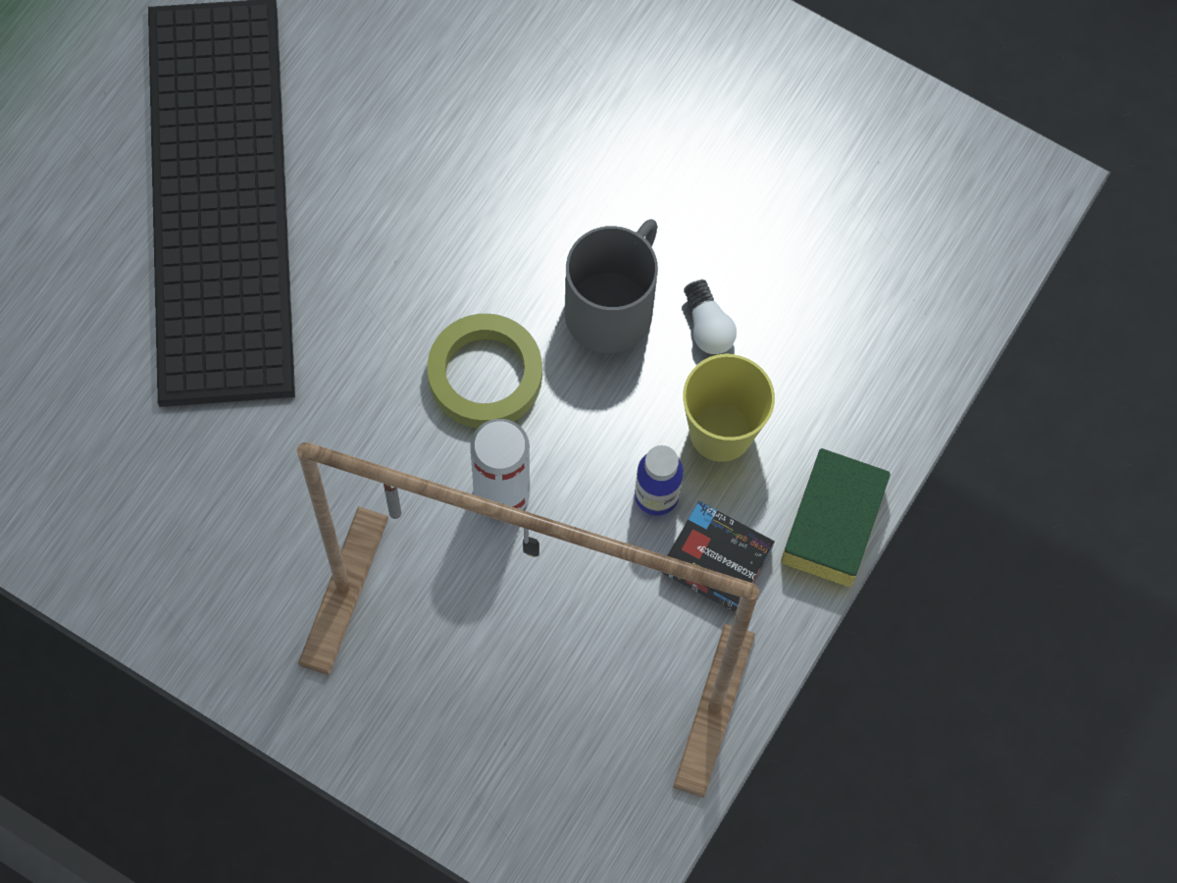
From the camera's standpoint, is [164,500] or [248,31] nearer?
[164,500]

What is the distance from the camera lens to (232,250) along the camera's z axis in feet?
7.304

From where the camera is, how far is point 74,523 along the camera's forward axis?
214.4 cm

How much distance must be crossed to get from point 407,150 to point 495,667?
540 millimetres

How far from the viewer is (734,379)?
2150 millimetres

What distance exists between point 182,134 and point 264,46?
126mm

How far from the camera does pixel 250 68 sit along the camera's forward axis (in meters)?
2.299

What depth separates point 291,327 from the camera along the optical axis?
2210 millimetres

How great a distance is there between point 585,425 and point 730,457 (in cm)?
14.3

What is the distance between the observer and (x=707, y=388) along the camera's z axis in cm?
215.9

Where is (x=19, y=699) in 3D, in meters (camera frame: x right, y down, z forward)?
(-0.716, 0.324, 2.874)

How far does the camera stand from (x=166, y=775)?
111.97 inches

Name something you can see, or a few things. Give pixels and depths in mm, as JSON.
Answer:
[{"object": "keyboard", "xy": [219, 204], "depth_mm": 2246}, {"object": "pen", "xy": [392, 501], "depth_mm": 1811}]

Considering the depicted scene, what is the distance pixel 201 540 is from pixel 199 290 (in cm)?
24.8

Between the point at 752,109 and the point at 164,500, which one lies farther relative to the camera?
the point at 752,109

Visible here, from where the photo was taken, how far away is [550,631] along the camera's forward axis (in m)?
2.118

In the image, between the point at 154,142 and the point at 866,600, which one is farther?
the point at 866,600

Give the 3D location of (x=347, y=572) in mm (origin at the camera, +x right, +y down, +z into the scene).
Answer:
(-223, 122, 2121)
